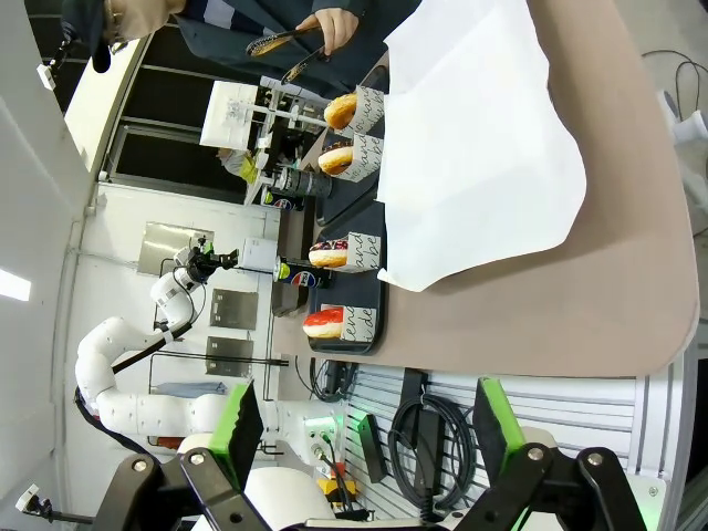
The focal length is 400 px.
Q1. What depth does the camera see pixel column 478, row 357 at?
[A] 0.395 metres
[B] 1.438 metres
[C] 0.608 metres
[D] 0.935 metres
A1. A

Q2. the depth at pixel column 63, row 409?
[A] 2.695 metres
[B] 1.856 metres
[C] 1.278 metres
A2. A

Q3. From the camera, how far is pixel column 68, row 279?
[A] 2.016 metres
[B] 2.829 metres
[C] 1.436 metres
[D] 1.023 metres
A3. B

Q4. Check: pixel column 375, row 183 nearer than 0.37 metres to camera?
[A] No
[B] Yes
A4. A

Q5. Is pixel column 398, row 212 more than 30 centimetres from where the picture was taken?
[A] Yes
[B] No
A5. A

